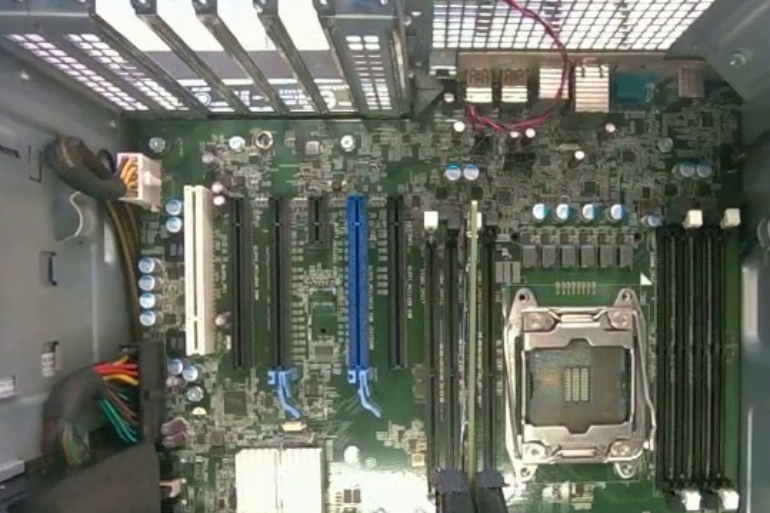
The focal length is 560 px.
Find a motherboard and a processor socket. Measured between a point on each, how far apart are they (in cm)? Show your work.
Motherboard: pixel (392, 302), depth ≈ 29.9 cm
Processor socket: pixel (579, 406), depth ≈ 30.2 cm
Gap in the image plane ≈ 11.5 cm
Depth gap = 30.2 - 29.9 = 0.3 cm
Straight-line distance = sqrt(gap in the image plane^2 + depth gap^2) = sqrt(11.5^2 + 0.3^2) = 11.5 cm
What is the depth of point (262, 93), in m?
0.263
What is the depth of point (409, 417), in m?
0.302
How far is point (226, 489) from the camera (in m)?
0.300
